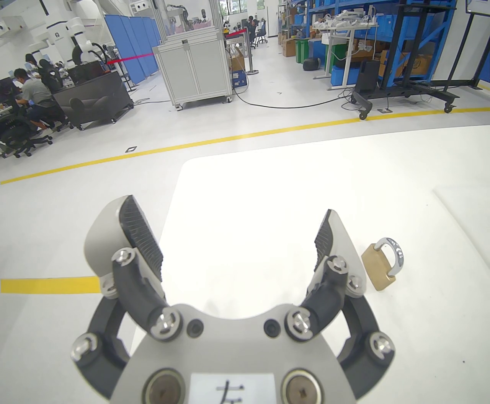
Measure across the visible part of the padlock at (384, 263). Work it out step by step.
Real size ≈ 4.3 cm
Endpoints: (374, 244), (394, 280)
Apparent size = √((394 - 374)² + (280 - 244)²) = 41 px
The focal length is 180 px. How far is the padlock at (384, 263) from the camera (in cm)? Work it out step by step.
Depth = focal length × real size / apparent size = 180 × 4.3 / 41 = 18.9 cm
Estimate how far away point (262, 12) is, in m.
5.397
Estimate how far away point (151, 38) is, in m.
5.696
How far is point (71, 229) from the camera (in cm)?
141.4
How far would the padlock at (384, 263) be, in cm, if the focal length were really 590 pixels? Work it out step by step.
Depth = focal length × real size / apparent size = 590 × 4.3 / 41 = 61.9 cm
